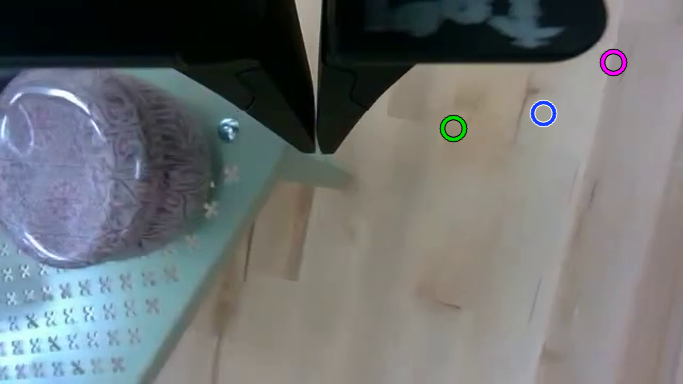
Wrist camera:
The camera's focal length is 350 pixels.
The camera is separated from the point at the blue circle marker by 229 mm.
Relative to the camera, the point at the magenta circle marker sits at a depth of 220 mm.
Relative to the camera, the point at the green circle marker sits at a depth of 243 mm.
